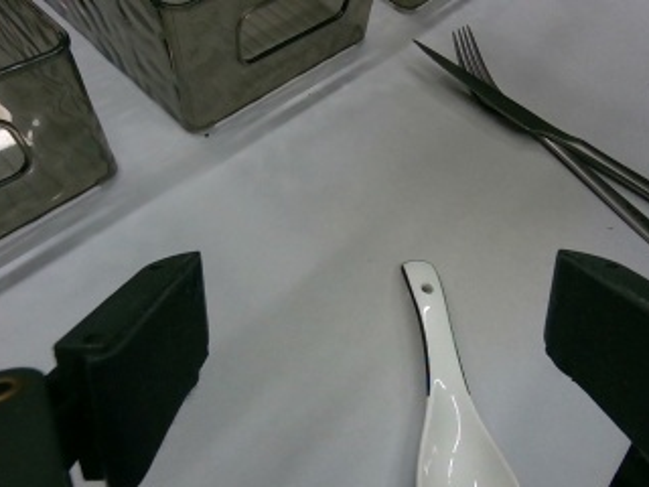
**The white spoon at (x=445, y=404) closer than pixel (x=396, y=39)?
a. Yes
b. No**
a.

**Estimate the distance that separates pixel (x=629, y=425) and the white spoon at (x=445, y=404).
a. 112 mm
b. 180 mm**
a.

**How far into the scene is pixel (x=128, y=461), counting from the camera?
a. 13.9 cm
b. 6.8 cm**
b.

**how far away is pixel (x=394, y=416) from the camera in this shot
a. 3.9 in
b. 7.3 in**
b.

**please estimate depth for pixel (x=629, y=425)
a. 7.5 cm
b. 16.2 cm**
a.

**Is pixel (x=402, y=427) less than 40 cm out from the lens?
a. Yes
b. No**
a.

